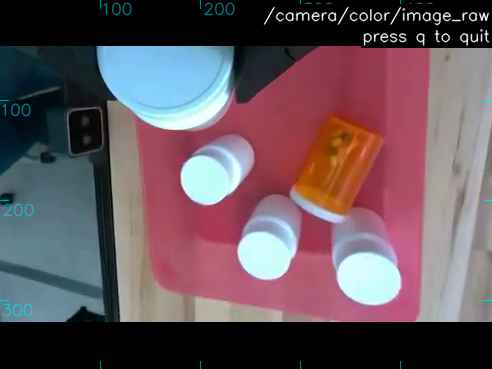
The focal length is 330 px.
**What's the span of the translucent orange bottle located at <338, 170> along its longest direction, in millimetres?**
~68 millimeters

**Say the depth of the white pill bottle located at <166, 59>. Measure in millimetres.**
~81 millimeters

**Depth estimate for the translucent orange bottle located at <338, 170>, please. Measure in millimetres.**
~229 millimeters

